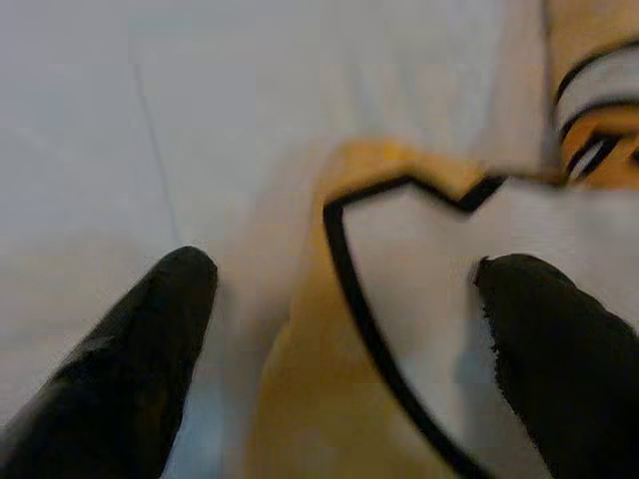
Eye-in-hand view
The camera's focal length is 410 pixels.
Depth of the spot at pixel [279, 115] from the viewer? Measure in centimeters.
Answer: 14.5
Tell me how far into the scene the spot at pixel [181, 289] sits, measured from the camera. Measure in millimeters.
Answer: 82
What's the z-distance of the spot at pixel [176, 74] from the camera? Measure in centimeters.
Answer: 14.1
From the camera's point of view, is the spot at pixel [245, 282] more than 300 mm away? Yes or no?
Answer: no
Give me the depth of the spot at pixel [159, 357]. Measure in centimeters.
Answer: 6.7
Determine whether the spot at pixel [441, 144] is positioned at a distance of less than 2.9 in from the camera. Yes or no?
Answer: no
